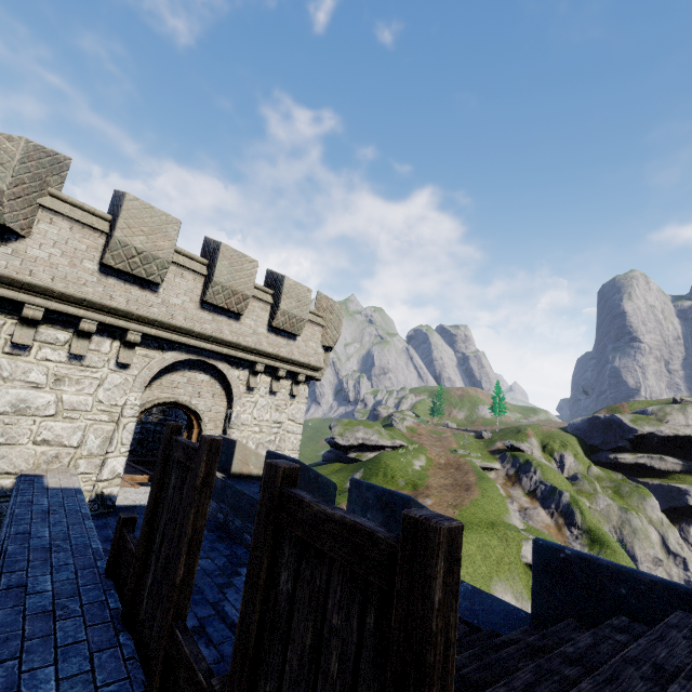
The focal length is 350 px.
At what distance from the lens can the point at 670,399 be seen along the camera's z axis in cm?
6825

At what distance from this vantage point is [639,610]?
3020mm

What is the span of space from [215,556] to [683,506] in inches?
2793

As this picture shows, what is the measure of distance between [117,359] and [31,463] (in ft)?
9.01

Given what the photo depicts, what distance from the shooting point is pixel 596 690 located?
4.75 ft

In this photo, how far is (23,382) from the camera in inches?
295

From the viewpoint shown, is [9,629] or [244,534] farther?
[244,534]

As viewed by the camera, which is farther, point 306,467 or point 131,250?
point 131,250

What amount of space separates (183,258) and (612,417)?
74380 mm

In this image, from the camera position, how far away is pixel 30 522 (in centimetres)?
479

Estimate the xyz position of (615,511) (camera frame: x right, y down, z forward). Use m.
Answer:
(37.06, 22.80, 47.53)

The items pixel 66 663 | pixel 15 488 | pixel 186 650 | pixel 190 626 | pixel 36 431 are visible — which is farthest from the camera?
pixel 36 431

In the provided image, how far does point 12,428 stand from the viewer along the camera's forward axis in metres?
7.34

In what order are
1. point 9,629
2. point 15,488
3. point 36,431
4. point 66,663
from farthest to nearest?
point 36,431 > point 15,488 > point 9,629 > point 66,663

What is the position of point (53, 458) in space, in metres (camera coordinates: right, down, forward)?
(-6.63, 2.56, 7.84)

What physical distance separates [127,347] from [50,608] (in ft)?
22.9

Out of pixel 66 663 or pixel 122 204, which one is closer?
pixel 66 663

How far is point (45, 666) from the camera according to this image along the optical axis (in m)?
2.45

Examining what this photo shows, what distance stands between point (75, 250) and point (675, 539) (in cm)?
6747

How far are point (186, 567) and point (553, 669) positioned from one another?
2.30 metres

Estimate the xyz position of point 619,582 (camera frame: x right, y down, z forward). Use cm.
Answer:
(249, 216, 316)

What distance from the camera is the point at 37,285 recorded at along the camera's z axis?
288 inches

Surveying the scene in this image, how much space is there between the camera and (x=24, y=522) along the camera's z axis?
15.6ft
